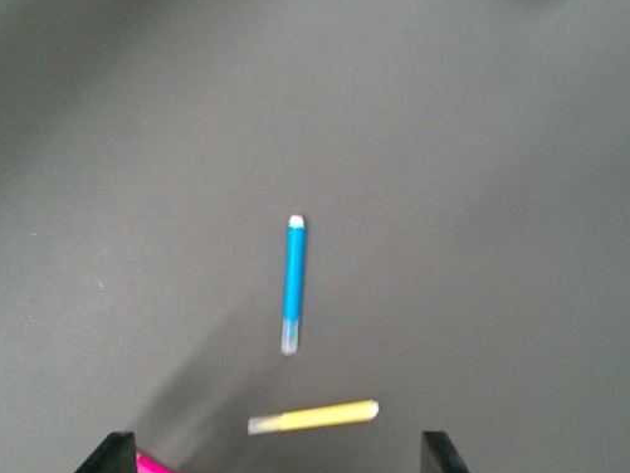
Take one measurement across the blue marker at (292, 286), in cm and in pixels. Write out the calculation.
Actual span ≈ 13.9 cm
Endpoints: (289, 355), (297, 216)
Span in pixels = √((297 − 289)² + (355 − 216)²) = 139 px
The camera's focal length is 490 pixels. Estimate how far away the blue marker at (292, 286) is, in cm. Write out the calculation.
Depth = focal length × actual span ÷ span in pixels = 490 × 13.9 ÷ 139 = 49.0 cm
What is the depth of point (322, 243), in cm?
47.0
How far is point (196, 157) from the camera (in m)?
0.459
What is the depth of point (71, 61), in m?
0.446
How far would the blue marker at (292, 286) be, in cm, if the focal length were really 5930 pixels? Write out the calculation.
Depth = focal length × actual span ÷ span in pixels = 5930 × 13.9 ÷ 139 = 593.0 cm
